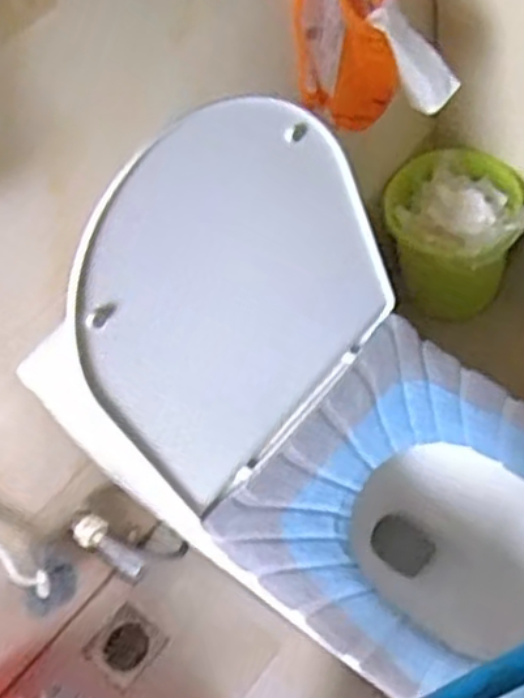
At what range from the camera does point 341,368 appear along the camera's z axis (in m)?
1.07

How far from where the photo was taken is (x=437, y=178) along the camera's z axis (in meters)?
1.53

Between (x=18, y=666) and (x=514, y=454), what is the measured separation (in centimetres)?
86.9

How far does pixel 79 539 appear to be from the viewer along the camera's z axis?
4.032ft

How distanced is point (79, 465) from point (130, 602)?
33.8 centimetres

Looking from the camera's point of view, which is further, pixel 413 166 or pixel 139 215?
pixel 413 166

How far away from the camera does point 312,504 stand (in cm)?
100.6

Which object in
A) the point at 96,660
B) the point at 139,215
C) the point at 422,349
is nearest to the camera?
the point at 139,215

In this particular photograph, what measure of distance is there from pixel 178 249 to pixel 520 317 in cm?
114.2

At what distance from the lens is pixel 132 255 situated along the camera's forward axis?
0.83 metres

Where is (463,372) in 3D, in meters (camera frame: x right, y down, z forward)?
(0.260, 0.030, 1.051)

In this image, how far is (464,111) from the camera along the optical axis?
4.653 feet

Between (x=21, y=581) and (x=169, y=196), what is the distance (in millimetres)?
664

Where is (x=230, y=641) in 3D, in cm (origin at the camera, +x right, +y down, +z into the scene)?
(-4.8, 49.5, 144.5)

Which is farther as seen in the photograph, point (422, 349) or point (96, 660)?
point (96, 660)

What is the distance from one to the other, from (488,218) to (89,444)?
750 millimetres

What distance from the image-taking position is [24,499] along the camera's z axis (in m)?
1.18

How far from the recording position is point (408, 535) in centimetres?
120.9

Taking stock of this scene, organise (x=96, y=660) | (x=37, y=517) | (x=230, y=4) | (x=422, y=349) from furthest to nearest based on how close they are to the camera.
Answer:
(x=96, y=660) > (x=37, y=517) > (x=422, y=349) > (x=230, y=4)

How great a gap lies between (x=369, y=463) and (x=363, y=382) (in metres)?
0.10

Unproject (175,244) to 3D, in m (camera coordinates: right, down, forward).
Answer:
(-0.084, -0.106, 0.863)

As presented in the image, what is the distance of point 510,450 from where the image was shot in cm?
100.9
